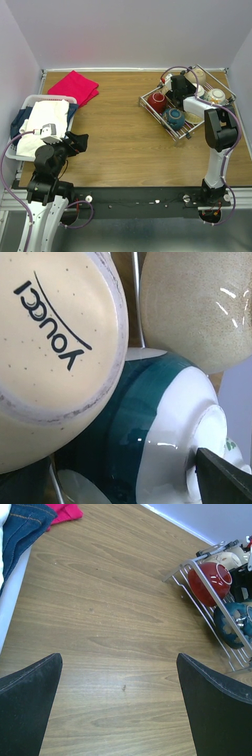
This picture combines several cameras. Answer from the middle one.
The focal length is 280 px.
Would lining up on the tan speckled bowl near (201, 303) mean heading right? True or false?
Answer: True
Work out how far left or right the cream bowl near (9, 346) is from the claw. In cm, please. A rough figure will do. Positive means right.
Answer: -2
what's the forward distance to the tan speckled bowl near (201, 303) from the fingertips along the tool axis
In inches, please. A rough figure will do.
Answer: 3
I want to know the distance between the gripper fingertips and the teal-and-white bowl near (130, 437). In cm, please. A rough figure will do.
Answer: 2
